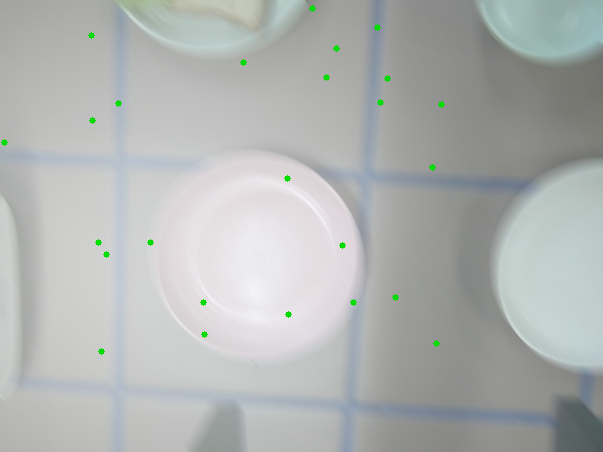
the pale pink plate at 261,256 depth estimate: 51.4 cm.
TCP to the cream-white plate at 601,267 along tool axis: 34.6 cm.
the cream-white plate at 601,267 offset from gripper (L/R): 22.8 cm right.
